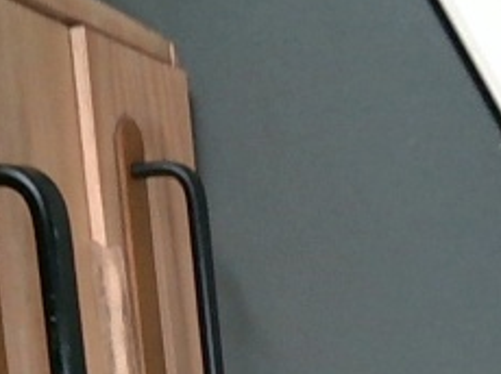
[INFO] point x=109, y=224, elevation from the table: 6.1 in.
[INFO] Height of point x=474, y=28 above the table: 0.0 in.
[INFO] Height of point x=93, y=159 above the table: 6.4 in.
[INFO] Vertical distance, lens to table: 19.7 in.
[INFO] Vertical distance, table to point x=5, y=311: 10.2 in.
